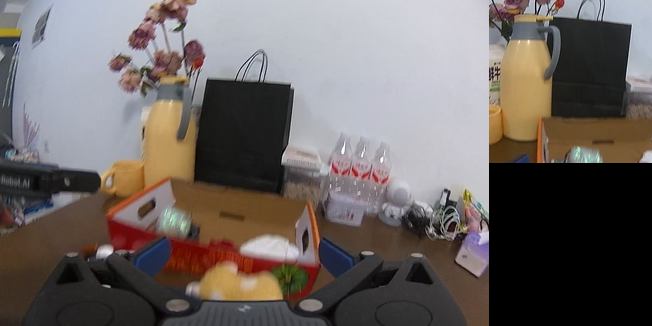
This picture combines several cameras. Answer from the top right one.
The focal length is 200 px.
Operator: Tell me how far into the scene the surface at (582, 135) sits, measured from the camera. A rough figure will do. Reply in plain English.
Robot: Depth: 50 cm.
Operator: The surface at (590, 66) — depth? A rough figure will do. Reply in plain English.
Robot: Approximately 62 cm.
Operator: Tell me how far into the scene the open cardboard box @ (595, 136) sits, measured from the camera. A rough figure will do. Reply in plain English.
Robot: 50 cm, roughly.
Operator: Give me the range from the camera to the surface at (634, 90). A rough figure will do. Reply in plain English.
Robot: I'd say 57 cm.
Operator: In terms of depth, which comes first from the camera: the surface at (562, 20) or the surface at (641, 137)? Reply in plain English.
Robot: The surface at (641, 137) is in front.
